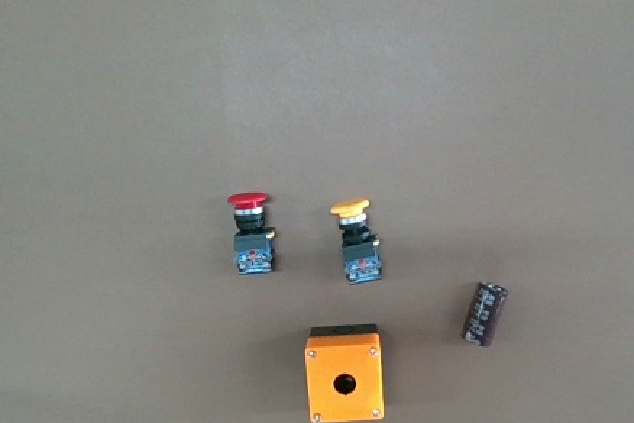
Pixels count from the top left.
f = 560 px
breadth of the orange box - 3 in.
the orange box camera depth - 21 in.
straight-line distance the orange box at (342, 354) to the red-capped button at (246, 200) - 7 in.
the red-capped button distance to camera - 21 in.
